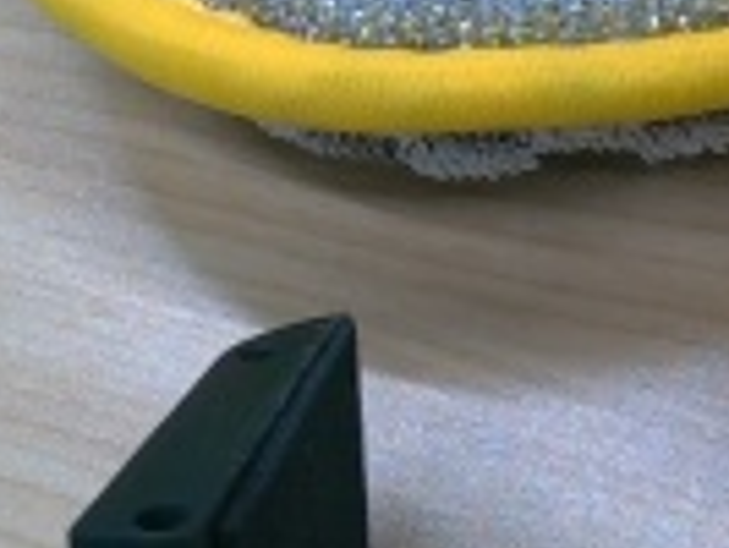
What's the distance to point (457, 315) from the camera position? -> around 121 millimetres
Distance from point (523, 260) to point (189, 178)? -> around 38 millimetres
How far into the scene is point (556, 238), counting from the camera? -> around 124 millimetres
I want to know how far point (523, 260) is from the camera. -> around 123 millimetres
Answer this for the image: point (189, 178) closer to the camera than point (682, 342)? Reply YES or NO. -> NO
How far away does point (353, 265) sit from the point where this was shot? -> around 127 millimetres
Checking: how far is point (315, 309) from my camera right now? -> around 125 millimetres
